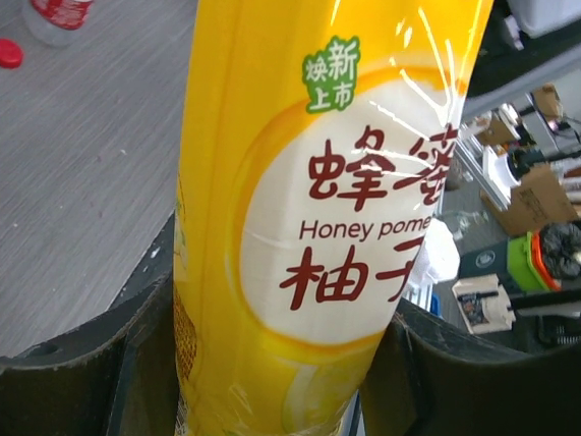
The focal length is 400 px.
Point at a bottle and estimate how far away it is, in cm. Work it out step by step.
Pixel: (57, 7)
Opposite edges: (22, 12), (88, 12)
Size in the image = 88 − 22 = 66 px
Actual size ≈ 7.9 cm
Depth = focal length × actual size / size in the image = 400 × 7.9 / 66 = 47.9 cm
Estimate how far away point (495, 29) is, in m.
0.381
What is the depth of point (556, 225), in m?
2.564
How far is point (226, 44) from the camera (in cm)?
6.1
